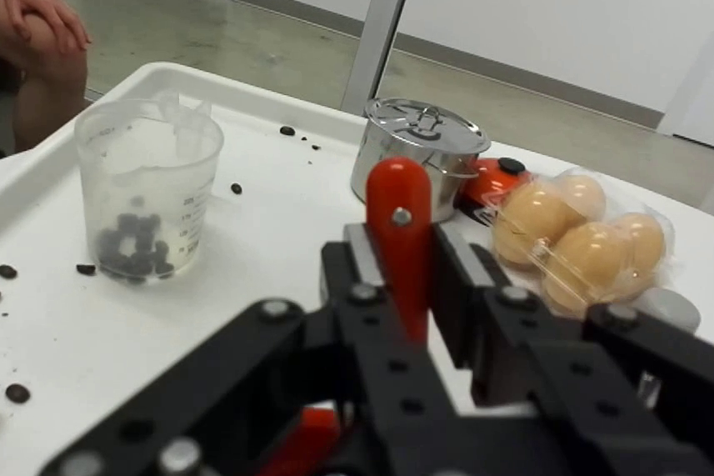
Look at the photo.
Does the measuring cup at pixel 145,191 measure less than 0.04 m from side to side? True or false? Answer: False.
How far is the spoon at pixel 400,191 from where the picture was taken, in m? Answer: Close to 0.164 m.
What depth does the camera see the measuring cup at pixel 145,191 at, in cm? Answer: Approximately 31.8 cm.
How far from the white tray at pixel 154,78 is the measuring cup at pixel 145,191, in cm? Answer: Approximately 26.1 cm.
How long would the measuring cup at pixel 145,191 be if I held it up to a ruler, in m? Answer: I make the measuring cup at pixel 145,191 about 0.111 m.
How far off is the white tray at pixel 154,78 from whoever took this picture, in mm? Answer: Looks like 553 mm.
